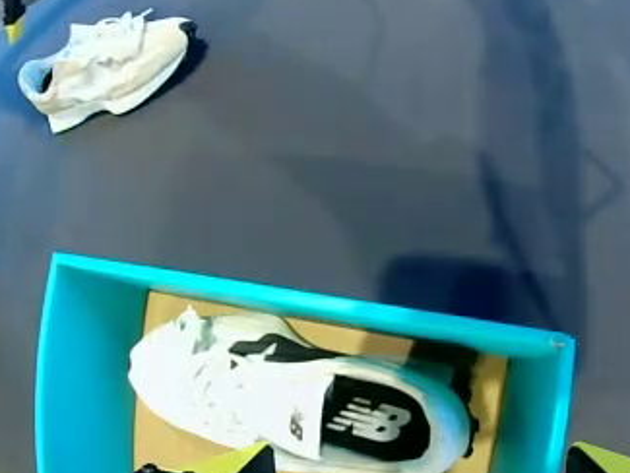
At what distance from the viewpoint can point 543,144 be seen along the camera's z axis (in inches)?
13.76

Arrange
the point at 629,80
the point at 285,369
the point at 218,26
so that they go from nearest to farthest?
1. the point at 285,369
2. the point at 629,80
3. the point at 218,26

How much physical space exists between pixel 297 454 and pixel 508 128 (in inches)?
13.51

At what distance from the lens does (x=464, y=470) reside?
0.286 metres

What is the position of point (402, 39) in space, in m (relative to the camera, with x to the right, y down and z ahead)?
(0.085, -0.227, 0.424)

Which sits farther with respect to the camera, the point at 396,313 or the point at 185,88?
the point at 185,88

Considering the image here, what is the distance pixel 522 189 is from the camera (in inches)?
13.49

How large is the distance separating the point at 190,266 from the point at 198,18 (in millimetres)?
368

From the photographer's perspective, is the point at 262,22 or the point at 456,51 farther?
the point at 262,22

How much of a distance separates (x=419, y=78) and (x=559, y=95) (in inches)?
5.90

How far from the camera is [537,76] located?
0.372 meters

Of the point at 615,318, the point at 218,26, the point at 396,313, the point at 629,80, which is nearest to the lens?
the point at 396,313

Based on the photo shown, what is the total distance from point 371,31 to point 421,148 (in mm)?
172

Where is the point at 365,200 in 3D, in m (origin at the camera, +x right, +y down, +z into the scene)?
(0.046, -0.033, 0.377)

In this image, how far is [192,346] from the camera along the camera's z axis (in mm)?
299

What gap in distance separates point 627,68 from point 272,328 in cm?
47.8

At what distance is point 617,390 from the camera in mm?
269

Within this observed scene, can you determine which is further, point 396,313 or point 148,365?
point 148,365

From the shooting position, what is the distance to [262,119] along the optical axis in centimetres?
43.4

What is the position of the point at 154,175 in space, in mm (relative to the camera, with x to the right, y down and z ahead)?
(-192, -75, 455)

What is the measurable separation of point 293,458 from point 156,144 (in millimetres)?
388

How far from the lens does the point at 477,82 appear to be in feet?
1.265

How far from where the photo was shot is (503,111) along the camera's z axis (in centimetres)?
37.0
